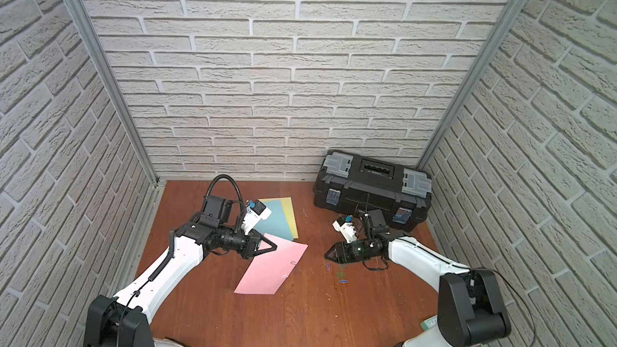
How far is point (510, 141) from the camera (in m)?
0.760
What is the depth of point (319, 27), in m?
0.795
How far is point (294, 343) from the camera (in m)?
0.808
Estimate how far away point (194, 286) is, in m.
0.922
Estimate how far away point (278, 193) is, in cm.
118.7
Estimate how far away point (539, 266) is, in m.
0.680
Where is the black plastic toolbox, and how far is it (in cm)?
(405, 192), 95.2 cm
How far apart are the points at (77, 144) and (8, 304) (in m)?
0.430
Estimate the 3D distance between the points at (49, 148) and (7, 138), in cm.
11.0
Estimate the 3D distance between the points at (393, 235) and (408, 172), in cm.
44.4
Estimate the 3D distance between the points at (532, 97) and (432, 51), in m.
0.303
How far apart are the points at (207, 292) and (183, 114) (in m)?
0.655
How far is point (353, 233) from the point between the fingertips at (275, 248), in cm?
26.1
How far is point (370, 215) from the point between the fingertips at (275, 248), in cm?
27.6
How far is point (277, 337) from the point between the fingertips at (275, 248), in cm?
28.9
